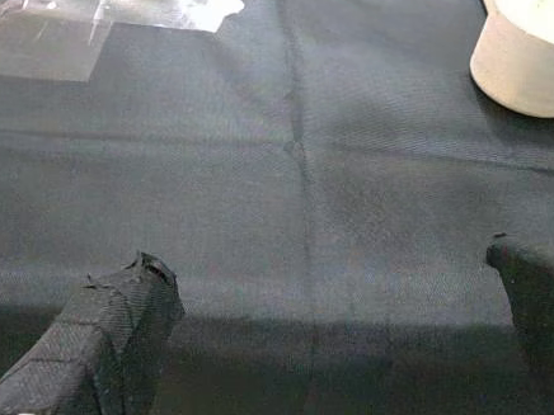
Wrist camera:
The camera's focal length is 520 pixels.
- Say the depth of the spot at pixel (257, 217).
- 17.6 cm
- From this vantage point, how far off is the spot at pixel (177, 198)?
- 17.8 cm
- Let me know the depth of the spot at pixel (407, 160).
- 20.1 cm
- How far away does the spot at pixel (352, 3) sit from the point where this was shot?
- 27.6 cm
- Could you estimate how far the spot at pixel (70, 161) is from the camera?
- 18.3 cm
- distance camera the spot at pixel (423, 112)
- 22.1 cm
